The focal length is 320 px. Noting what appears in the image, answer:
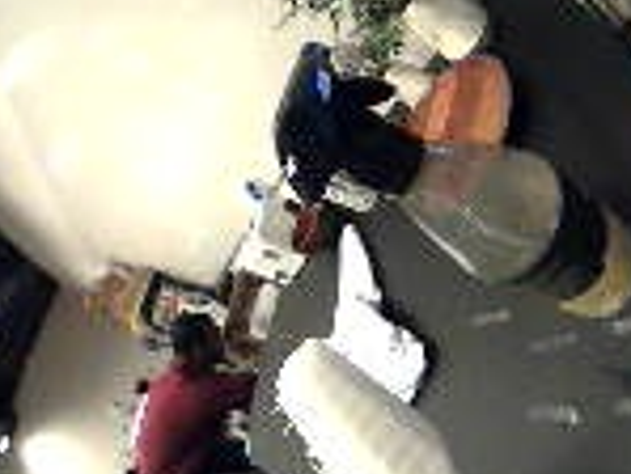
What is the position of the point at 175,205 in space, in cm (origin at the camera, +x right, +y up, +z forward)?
(-71.8, 15.1, 155.2)

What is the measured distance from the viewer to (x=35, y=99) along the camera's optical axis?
1.046 metres

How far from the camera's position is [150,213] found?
5.529 feet

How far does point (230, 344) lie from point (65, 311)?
4.728 m

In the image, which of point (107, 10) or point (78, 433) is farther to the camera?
point (78, 433)

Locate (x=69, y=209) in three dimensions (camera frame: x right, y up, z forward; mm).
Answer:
(-1733, 144, 1883)

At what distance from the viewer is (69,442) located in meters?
3.735

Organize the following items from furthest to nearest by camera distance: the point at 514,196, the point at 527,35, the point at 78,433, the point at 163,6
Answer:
the point at 78,433 > the point at 163,6 > the point at 527,35 > the point at 514,196

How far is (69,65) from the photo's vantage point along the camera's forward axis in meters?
0.883

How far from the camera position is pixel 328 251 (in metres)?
0.872

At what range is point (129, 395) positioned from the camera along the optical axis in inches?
171.50

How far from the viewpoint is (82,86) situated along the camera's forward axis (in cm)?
96.8

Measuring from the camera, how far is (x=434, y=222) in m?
0.156

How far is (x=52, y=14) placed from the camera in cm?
69.7

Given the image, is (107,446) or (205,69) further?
(107,446)

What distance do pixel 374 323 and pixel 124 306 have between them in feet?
8.095

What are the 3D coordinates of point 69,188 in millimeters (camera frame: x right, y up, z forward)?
(-1523, 260, 1639)

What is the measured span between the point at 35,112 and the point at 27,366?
525.0 cm

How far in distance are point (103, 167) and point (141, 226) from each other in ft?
1.759

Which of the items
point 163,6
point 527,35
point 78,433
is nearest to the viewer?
point 527,35

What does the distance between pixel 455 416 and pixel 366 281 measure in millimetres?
293

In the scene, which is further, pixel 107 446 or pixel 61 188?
pixel 107 446

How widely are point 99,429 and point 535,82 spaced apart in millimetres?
6106
